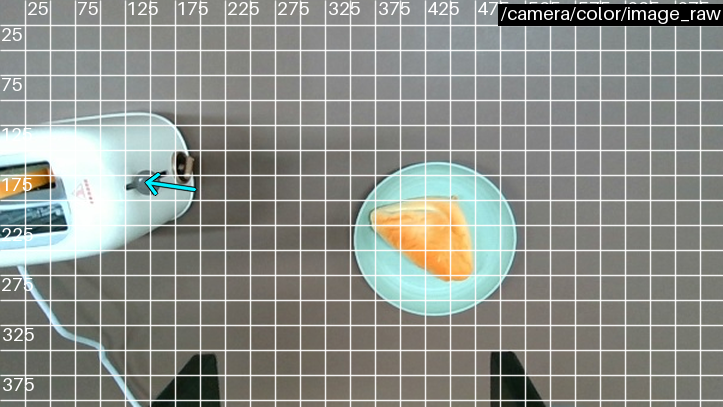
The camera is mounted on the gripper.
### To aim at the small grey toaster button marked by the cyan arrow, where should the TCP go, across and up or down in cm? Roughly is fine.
left by 22, up by 2

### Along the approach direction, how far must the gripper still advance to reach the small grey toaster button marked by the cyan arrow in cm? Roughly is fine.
29

